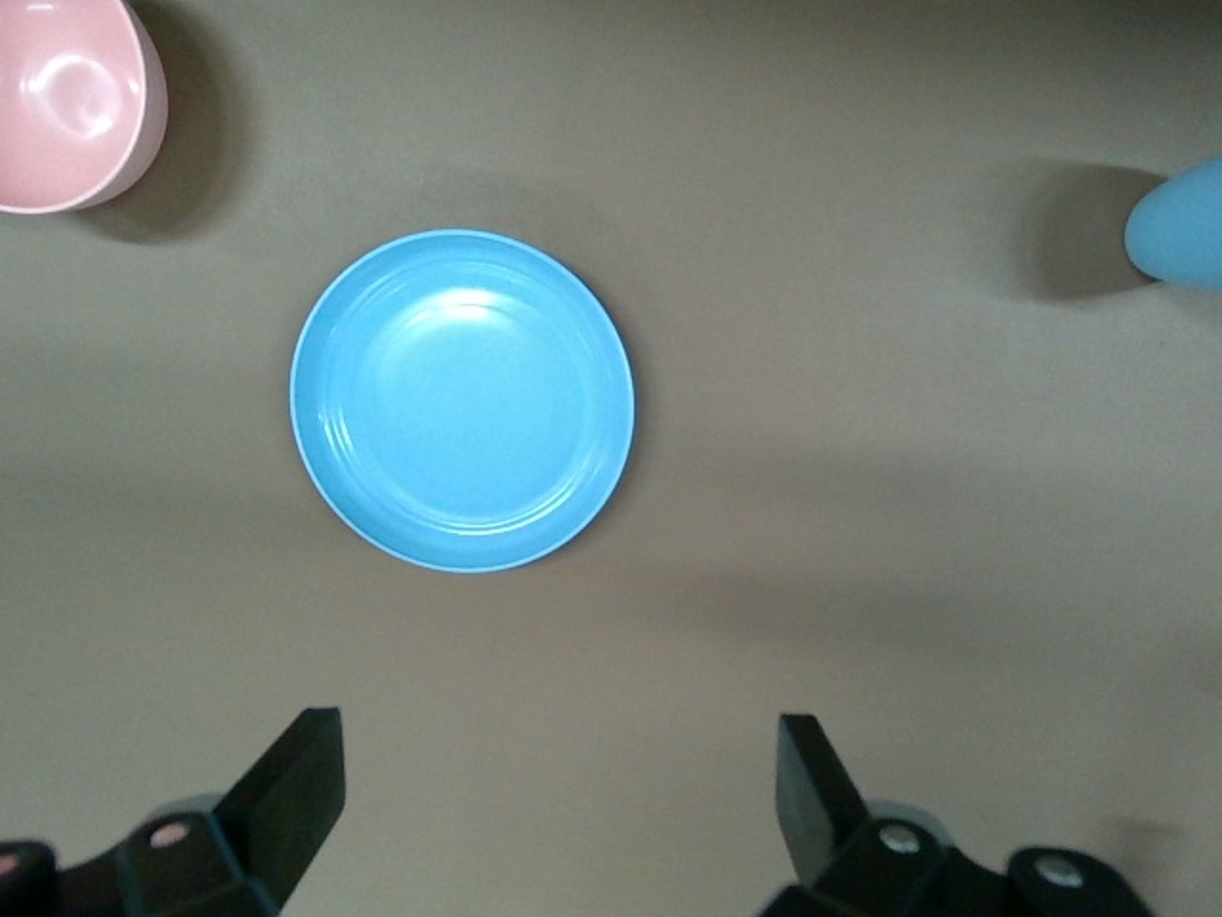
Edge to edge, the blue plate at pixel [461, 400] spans 20 centimeters.
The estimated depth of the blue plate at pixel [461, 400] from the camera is 44 centimeters.
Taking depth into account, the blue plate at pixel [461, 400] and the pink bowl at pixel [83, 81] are 27 centimeters apart.
